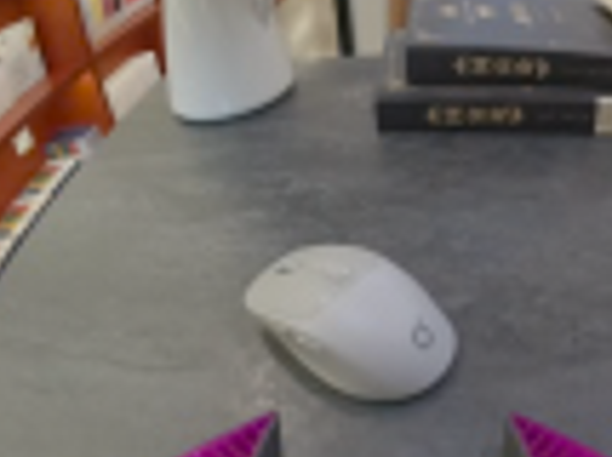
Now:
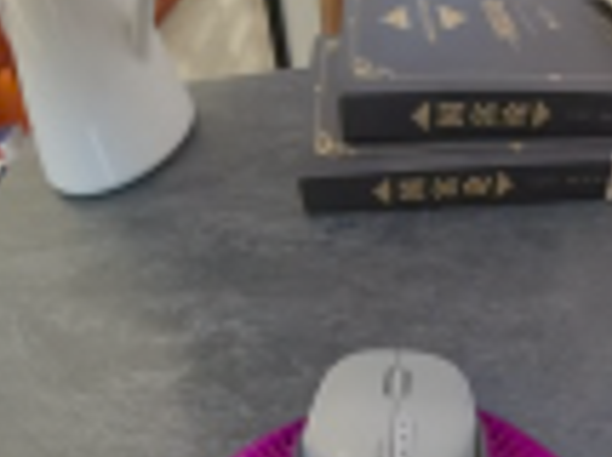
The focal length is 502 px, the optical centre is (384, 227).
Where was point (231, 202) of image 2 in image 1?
[323, 125]
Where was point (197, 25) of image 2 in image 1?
hidden
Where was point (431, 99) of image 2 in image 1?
[466, 54]
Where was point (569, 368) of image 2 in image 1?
[556, 218]
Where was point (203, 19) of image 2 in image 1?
hidden
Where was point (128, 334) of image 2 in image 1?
[241, 192]
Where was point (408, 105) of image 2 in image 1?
[451, 57]
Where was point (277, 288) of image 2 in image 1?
[354, 168]
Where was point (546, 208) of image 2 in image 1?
[549, 136]
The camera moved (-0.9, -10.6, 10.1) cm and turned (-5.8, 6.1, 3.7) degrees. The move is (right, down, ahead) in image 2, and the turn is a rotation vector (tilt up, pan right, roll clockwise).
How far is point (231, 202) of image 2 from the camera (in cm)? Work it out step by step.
Match in image 1: (323, 125)
Lens distortion: small
Without the rotation = (323, 125) rotated by (5.8, -6.1, -3.7) degrees = (257, 74)
Parallax in y = 74 - 202 = -128 px
Pixels from centre = 74 - 227 = -153 px
Depth = (focal length · move down - pixels from centre · move ahead) / parallax = (502 · (-10.6) - (-153) · 10.1) / (-128) = (-5321.2 - (-1545.3)) / (-128) = -3775.9 / (-128) = 29.5 cm
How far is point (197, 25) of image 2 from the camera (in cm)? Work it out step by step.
Match in image 1: hidden, so can't triangulate
Estimated depth ≈ 272.9 cm
